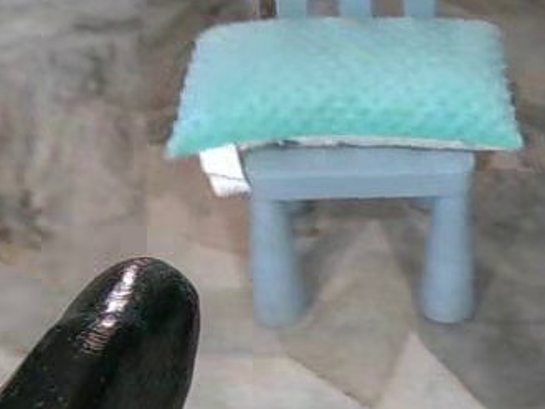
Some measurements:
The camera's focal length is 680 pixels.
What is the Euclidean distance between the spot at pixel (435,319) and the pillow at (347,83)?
0.370 metres

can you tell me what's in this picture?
a teal bumpy pillow sits on a small light blue chair on a greyish-brown floor, with a shiny black gripper finger in the lower left corner.

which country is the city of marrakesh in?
morocco

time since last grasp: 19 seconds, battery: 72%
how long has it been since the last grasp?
19 seconds

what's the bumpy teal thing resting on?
it's resting on a light blue chair.

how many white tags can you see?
there's just one white tag.

